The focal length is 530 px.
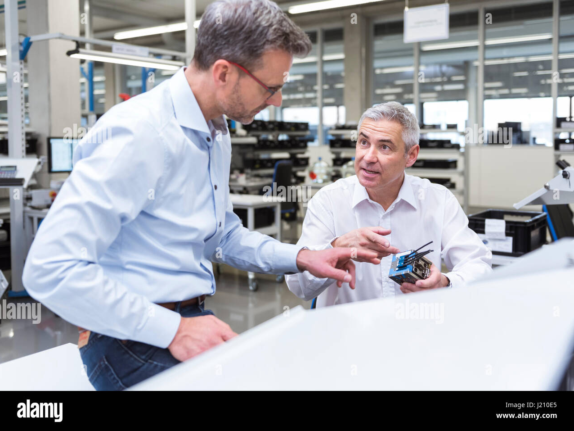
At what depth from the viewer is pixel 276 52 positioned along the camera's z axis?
4.01ft

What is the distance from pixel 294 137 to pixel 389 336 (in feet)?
31.7

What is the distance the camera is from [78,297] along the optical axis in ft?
3.40

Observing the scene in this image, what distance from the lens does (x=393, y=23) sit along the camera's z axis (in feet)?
37.7

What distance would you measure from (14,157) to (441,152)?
253 inches

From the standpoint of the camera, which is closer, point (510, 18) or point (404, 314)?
point (404, 314)

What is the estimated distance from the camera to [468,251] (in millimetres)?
2049

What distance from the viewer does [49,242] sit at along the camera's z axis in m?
1.02

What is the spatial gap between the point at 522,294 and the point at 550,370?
200mm

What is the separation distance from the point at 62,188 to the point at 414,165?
26.0ft

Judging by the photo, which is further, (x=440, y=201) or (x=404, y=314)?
(x=440, y=201)

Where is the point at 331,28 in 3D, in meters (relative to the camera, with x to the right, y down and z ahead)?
(1.03, -4.30, 12.15)

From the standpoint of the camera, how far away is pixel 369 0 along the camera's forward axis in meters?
9.88

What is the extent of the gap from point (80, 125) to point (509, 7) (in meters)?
8.38

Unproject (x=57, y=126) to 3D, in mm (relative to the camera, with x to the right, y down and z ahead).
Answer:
(-2662, -1027, 6121)

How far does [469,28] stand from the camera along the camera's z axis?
10.6 metres

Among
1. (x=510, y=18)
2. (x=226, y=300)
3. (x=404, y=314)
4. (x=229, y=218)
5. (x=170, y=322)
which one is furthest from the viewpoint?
(x=510, y=18)

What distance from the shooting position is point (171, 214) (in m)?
1.23

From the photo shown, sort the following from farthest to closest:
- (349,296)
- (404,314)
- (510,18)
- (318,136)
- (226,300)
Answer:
(318,136), (510,18), (226,300), (349,296), (404,314)

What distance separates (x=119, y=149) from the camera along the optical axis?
1090mm

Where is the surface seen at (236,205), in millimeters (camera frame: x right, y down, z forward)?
(-532, -104, 5547)

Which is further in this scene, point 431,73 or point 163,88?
point 431,73

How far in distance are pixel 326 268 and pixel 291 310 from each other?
0.68 metres
